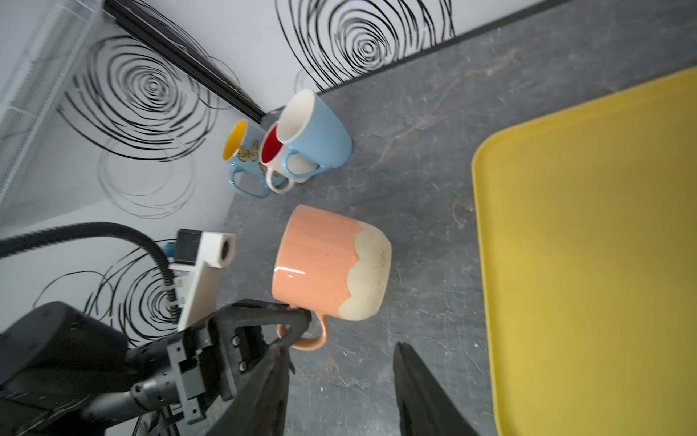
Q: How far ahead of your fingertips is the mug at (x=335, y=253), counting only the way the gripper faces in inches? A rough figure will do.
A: Around 4 inches.
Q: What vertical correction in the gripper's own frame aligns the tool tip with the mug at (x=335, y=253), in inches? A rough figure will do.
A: You'd move 1 inch down.
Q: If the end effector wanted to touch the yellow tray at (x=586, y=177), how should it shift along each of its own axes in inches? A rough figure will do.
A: Right 8 inches; up 1 inch; forward 5 inches.
